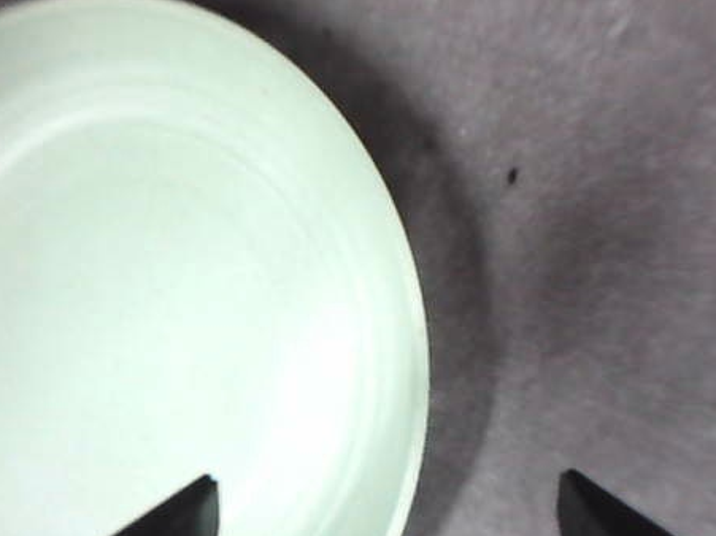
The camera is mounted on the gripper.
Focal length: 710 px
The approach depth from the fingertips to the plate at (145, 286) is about 3.8 in.
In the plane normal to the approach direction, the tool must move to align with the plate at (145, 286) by 2.8 in to the left and 0.2 in up.
